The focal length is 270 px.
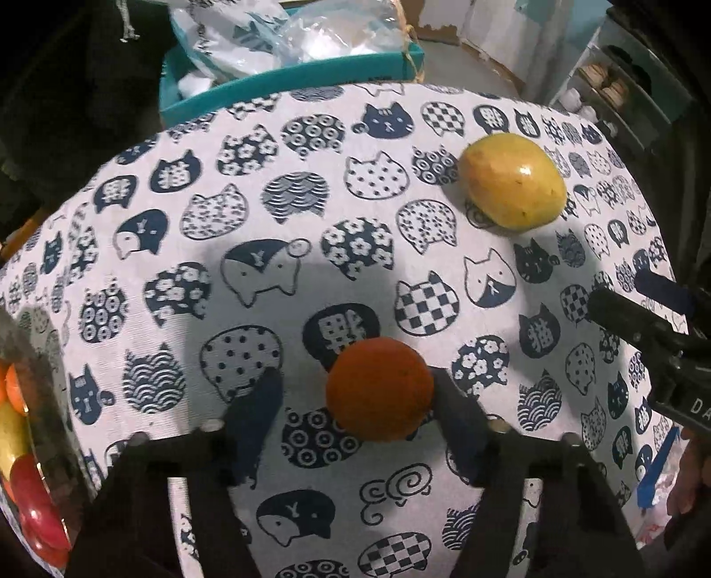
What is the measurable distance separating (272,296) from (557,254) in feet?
0.677

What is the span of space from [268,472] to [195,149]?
7.85 inches

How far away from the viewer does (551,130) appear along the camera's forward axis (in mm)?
194

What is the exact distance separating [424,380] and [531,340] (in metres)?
0.097

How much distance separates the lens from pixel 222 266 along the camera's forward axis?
13.2cm

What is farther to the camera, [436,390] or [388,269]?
[388,269]

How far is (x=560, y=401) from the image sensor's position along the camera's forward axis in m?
0.133

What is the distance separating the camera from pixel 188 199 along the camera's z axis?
0.137 metres

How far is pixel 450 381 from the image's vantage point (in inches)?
4.02

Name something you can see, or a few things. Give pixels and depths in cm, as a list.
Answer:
- small orange [379, 388]: 9.7 cm
- cat-print tablecloth [276, 213]: 14.6 cm

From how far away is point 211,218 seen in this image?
138mm

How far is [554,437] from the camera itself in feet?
0.404

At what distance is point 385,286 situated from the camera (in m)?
0.145

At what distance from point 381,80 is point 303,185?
259 millimetres

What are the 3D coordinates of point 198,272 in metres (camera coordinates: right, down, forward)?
(-0.082, -0.015, 0.128)

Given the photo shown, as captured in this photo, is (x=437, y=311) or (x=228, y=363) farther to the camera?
(x=437, y=311)

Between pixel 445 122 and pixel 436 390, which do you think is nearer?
pixel 436 390

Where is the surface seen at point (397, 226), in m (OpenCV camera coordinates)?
(0.026, -0.043, 0.156)
